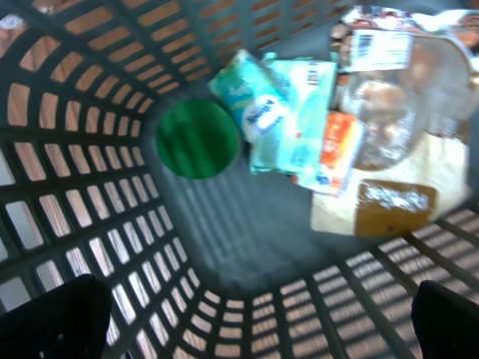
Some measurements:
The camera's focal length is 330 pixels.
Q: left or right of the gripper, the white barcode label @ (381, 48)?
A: right
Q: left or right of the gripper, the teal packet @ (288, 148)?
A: right
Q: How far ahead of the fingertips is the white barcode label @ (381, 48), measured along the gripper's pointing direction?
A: 0.252 meters
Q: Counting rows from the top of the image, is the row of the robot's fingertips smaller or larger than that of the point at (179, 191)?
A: larger
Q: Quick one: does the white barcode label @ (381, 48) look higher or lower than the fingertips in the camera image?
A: higher
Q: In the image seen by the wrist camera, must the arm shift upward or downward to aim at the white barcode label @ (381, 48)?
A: up
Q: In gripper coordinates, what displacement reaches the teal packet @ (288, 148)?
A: right: 0.029 meters, down: 0.035 meters and forward: 0.216 meters
